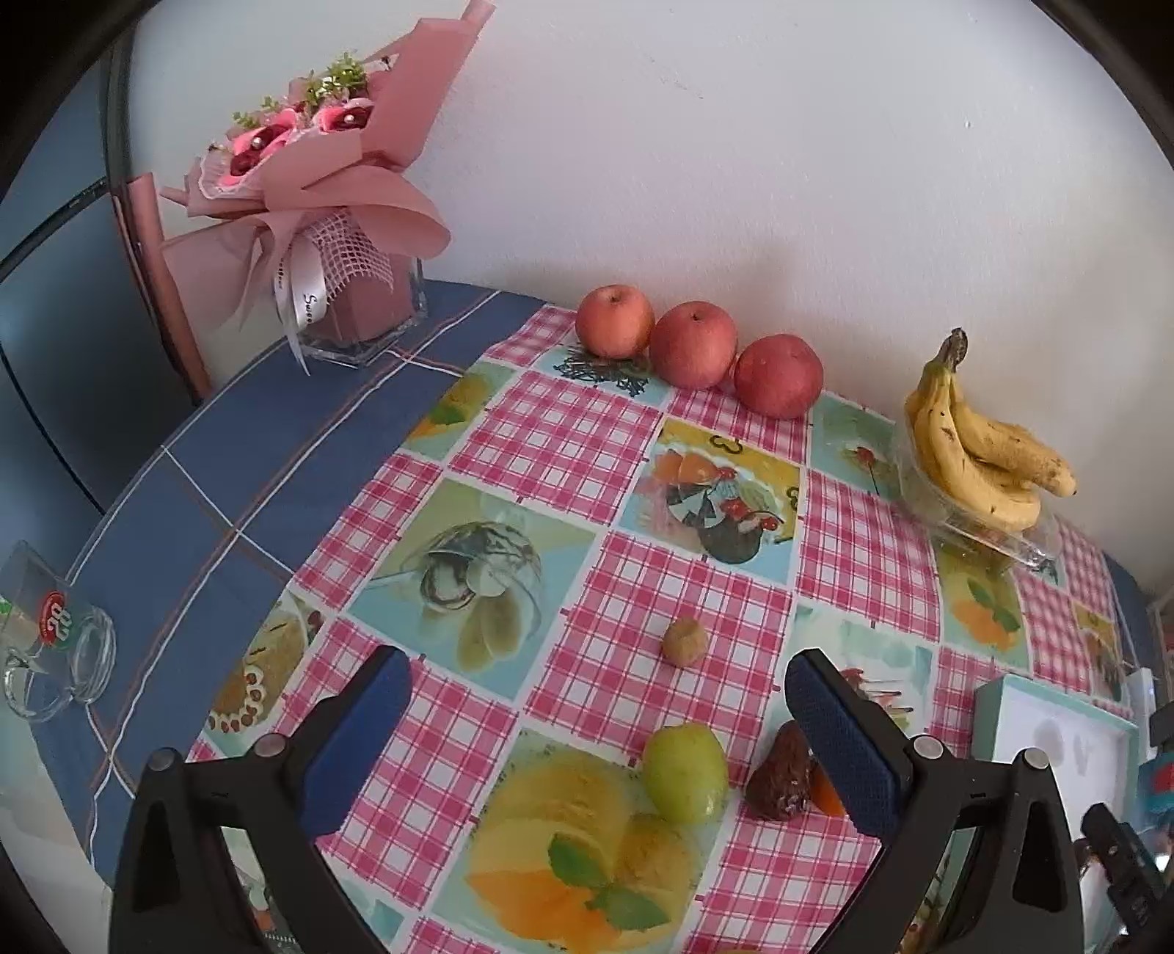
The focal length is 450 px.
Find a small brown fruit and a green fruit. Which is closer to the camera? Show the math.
Small brown fruit: pixel (686, 641), depth ≈ 22.1 cm
Green fruit: pixel (686, 770), depth ≈ 17.0 cm
Compare the depths: 17.0 < 22.1
Closer: green fruit
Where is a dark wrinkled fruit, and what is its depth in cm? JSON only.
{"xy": [781, 770], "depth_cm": 17.5}
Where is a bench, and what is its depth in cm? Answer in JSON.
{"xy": [608, 456], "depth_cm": 31.5}
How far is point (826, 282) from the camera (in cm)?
33.6
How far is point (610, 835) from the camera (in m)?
0.178
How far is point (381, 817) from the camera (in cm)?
16.9
